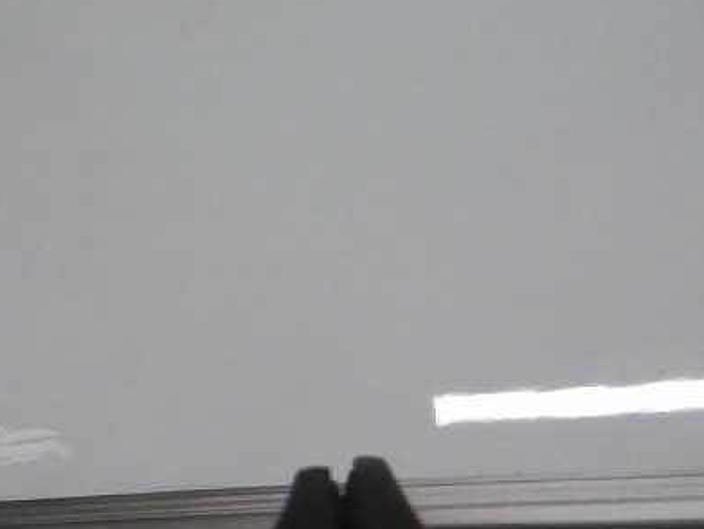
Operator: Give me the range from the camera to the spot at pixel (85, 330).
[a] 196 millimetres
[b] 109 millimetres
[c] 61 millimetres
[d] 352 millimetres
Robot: d
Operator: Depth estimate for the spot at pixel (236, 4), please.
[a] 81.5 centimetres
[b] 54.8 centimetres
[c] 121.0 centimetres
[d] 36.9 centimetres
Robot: d
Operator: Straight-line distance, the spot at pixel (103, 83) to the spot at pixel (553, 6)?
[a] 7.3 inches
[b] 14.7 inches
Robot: a
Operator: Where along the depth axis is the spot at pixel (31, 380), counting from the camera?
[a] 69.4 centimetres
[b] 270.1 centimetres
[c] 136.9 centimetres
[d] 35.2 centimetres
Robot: d
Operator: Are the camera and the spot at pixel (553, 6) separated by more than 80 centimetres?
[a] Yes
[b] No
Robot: b
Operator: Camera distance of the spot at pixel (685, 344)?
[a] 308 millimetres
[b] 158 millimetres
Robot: a
